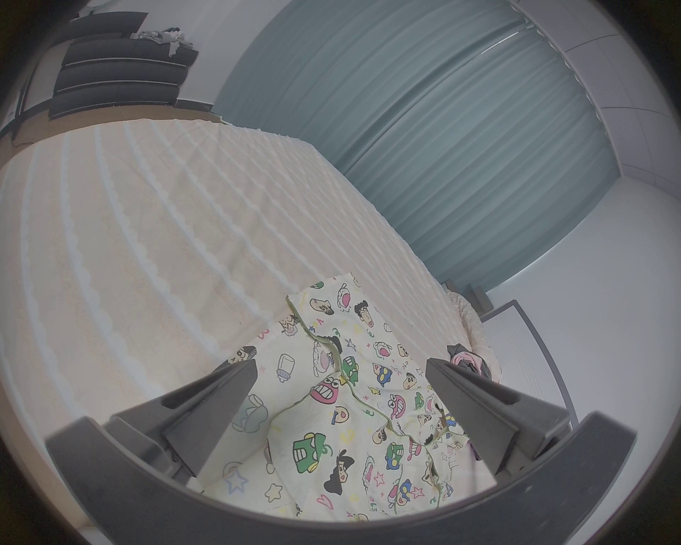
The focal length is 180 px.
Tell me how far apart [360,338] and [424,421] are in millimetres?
224

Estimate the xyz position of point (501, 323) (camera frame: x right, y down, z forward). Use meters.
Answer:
(1.330, 0.417, 1.167)

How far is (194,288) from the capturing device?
0.612 feet

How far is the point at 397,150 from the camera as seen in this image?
1.186 metres

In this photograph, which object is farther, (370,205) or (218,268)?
(370,205)

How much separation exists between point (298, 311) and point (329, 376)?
106mm

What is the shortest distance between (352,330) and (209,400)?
0.978 feet

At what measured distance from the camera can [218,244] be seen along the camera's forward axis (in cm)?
24.4

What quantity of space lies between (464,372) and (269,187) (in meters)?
0.502

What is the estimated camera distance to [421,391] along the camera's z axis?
1.093 ft

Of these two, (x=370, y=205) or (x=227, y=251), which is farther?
(x=370, y=205)

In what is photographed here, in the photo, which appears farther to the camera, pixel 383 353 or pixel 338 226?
pixel 338 226

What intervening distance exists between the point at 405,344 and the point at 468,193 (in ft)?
4.497

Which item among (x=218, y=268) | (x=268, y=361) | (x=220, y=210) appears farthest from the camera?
(x=220, y=210)

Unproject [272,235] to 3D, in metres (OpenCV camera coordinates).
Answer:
(-0.128, -0.072, 0.340)

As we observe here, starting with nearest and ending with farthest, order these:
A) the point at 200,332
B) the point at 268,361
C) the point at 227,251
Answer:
the point at 200,332, the point at 268,361, the point at 227,251

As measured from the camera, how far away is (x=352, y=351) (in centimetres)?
30.1

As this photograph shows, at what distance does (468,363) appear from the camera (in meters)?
0.580

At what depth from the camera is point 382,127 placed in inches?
44.19

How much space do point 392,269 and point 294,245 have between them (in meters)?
0.448

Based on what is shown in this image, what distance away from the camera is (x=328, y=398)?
0.672ft

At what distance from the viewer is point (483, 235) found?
1.294 meters

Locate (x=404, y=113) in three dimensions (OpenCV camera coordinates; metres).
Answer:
(0.478, -1.151, 1.026)
